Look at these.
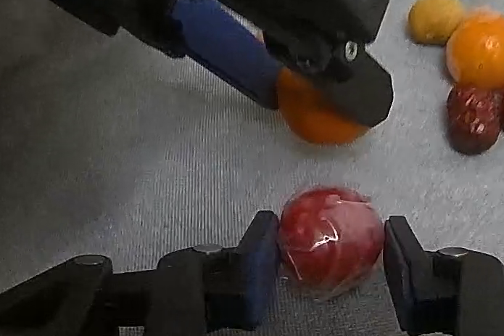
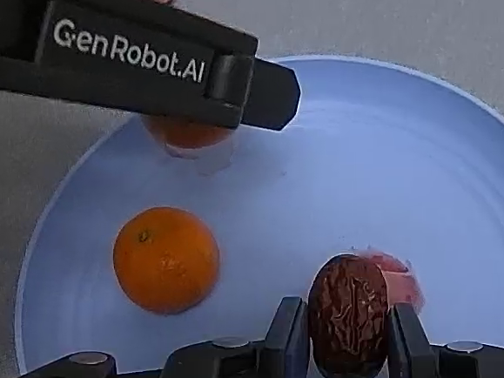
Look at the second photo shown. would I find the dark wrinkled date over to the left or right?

Right

